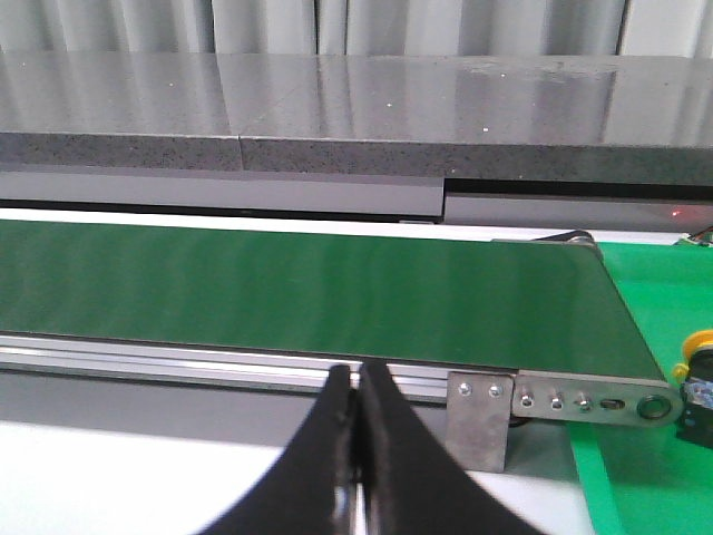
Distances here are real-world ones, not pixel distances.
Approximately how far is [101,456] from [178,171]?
1.198 ft

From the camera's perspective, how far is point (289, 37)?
3.649 feet

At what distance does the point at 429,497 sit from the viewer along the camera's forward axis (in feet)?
0.222

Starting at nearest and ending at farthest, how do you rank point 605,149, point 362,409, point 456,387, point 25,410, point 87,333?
point 362,409 → point 456,387 → point 87,333 → point 25,410 → point 605,149

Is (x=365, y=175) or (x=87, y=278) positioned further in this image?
(x=365, y=175)

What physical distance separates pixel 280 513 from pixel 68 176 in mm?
677

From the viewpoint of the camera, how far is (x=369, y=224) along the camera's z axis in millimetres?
622

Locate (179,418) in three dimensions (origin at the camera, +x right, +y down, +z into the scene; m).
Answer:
(-0.114, 0.108, 0.363)

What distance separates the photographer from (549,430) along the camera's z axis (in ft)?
1.136

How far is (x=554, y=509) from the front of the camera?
0.298 meters

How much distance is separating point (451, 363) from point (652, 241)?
0.378 m

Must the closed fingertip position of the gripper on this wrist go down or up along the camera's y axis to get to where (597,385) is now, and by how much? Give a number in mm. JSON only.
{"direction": "down", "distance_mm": 34}

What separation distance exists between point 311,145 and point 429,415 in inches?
13.47

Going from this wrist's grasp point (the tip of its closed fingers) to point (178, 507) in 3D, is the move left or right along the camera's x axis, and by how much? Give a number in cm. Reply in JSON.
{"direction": "left", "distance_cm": 9.9}

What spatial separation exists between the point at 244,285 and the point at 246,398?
0.255 feet

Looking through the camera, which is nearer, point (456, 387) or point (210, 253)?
point (456, 387)

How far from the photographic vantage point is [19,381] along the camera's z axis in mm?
395

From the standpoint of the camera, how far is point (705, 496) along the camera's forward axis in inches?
11.75

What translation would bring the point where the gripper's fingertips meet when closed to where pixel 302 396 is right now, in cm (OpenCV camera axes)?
(-3.6, 6.0, 23.9)

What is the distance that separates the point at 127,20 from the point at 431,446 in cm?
125.9

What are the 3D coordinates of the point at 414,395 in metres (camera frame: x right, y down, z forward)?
(0.034, 0.078, 0.305)

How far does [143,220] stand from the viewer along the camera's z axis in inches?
24.38

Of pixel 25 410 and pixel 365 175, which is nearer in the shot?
pixel 25 410

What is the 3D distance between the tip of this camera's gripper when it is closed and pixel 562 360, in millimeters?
211

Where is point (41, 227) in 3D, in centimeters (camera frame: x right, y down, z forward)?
(-25.6, -2.2, 45.6)

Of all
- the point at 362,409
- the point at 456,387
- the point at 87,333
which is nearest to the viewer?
the point at 362,409

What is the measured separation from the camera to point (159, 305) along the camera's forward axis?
349 mm
